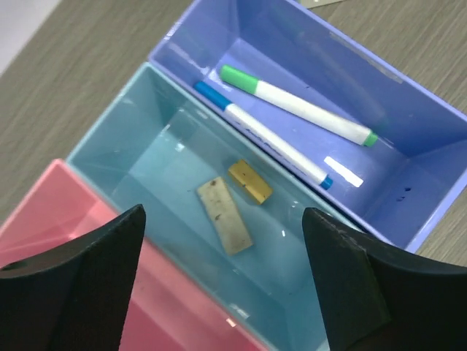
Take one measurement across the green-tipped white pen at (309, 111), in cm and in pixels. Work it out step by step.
True span: about 12.1 cm
Endpoints: (220, 71), (375, 141)
Span in the image = sqrt((375 - 220)^2 + (141 - 71)^2) = 170 px
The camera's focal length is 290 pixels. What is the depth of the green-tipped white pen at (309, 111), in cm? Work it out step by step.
Distance = focal length * true span / span in the image = 290 * 12.1 / 170 = 20.6 cm
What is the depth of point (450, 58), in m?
0.207
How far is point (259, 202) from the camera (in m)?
0.200
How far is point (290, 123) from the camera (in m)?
0.213
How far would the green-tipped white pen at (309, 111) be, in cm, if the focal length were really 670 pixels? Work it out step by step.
Distance = focal length * true span / span in the image = 670 * 12.1 / 170 = 47.7 cm
